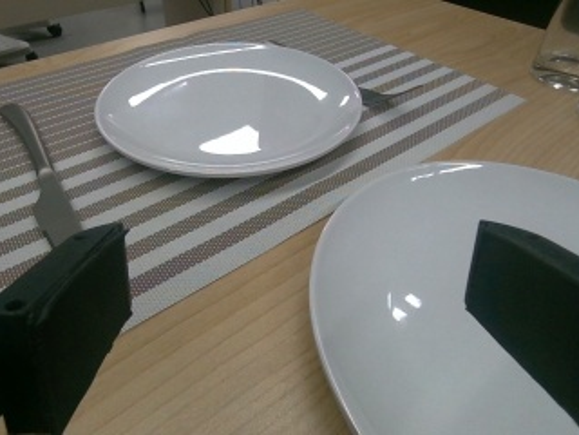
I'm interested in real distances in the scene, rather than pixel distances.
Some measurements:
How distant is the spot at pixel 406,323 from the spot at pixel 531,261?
11.1 centimeters.
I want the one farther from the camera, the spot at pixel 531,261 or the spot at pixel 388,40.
The spot at pixel 388,40.
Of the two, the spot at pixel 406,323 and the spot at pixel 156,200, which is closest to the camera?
The spot at pixel 406,323.
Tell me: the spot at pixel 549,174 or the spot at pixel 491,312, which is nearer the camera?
The spot at pixel 491,312.
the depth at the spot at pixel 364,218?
21.1 centimeters.
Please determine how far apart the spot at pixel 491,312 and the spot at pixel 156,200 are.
19.5 centimeters.
